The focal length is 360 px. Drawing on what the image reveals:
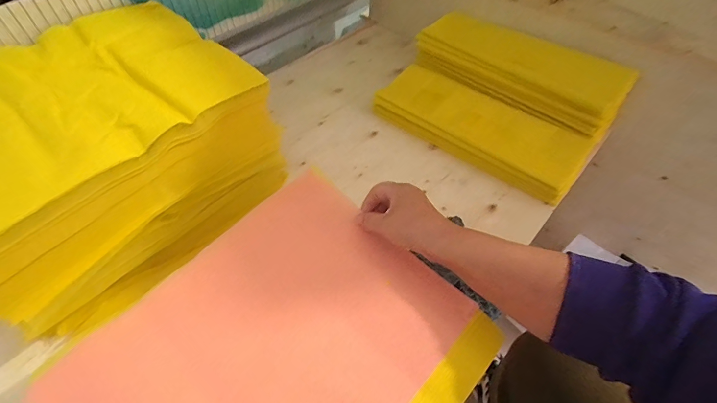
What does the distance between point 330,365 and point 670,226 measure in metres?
0.782

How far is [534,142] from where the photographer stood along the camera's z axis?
0.601 metres

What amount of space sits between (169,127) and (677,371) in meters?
0.491

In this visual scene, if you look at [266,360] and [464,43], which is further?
[464,43]

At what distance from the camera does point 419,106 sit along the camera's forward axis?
0.637 m

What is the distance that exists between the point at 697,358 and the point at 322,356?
0.950ft

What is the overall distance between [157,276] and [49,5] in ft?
1.281

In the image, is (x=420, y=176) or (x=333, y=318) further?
(x=420, y=176)

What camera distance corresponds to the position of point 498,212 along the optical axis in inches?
22.19

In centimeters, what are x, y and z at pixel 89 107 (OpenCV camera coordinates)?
(-29.3, -10.3, 39.2)

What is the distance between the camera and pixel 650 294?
0.271m

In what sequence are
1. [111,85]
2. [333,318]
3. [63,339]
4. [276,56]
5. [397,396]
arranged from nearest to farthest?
[397,396]
[333,318]
[111,85]
[63,339]
[276,56]

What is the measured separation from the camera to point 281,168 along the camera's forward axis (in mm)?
563

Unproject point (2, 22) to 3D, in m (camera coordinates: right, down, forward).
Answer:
(-0.449, -0.226, 0.452)

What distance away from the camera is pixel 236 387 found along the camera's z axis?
32.9 centimetres

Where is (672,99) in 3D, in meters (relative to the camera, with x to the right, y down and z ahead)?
(0.536, -0.175, 0.613)

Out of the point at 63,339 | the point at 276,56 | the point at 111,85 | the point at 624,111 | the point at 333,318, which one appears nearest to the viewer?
the point at 333,318

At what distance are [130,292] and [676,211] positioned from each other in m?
0.971

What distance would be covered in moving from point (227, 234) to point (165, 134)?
0.127 meters

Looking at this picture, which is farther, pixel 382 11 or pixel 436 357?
pixel 382 11

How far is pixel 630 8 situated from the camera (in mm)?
590

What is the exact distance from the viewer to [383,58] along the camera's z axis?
84.2cm

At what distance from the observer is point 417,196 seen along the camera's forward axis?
38.7cm
